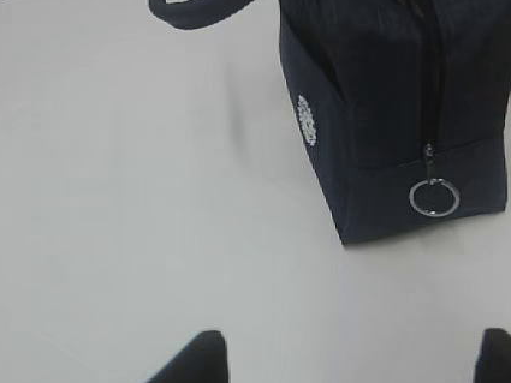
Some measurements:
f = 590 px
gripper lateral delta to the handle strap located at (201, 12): 8.1 centimetres to the left
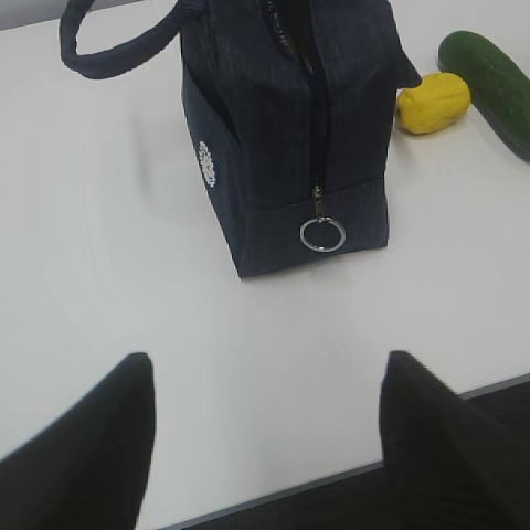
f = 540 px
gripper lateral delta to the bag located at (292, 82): 1.6 centimetres to the right
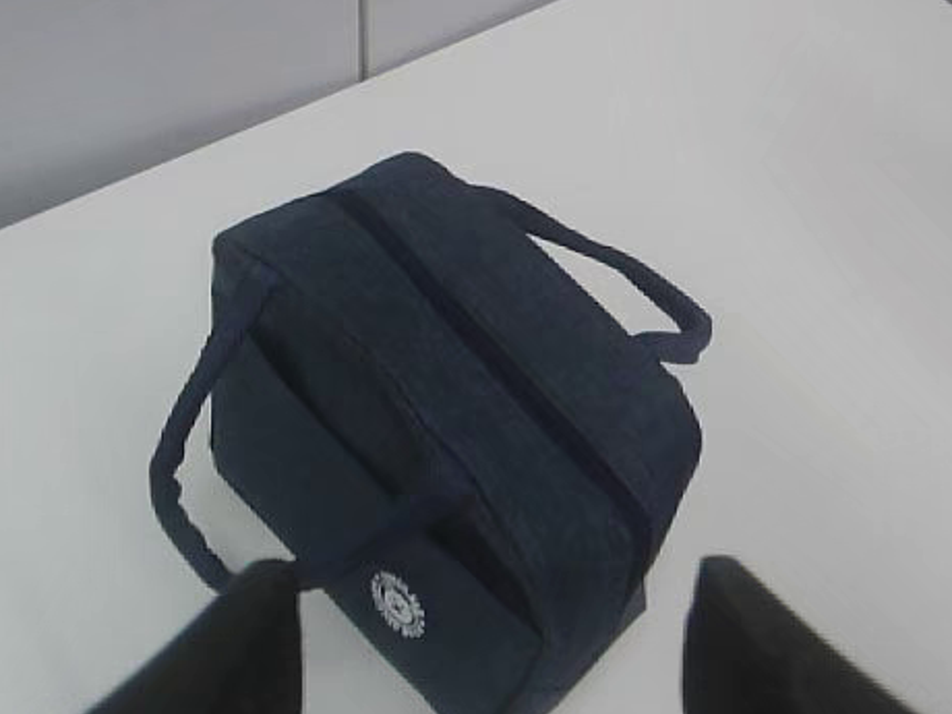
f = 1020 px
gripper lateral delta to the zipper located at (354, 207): 5.6 centimetres to the left
